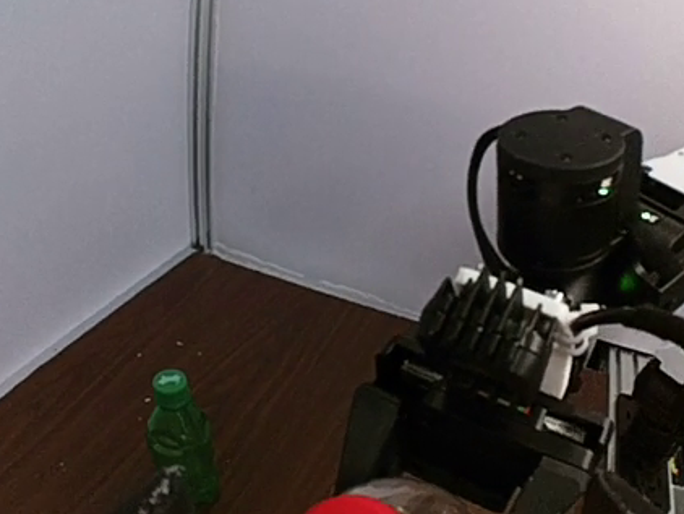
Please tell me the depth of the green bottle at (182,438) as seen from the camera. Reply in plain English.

The estimated depth of the green bottle at (182,438) from the camera is 447 mm.

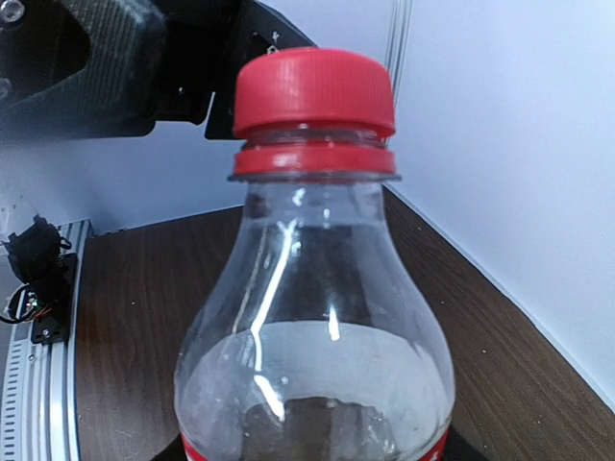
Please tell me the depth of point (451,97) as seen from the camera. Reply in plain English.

The estimated depth of point (451,97) from the camera is 587 mm.

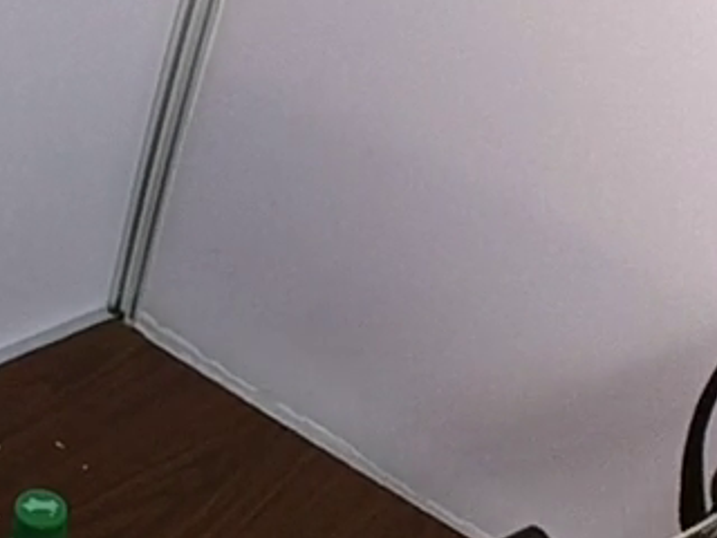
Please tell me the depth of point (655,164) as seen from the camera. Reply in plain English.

The estimated depth of point (655,164) from the camera is 647 mm.

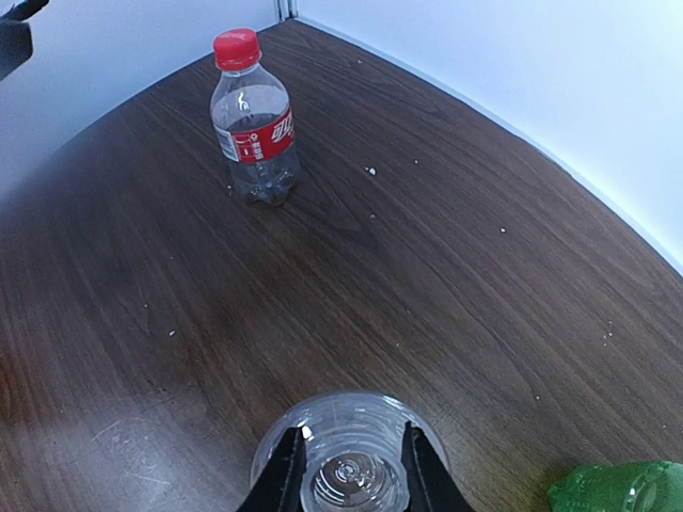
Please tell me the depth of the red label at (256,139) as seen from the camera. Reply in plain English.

The estimated depth of the red label at (256,139) from the camera is 251 mm.

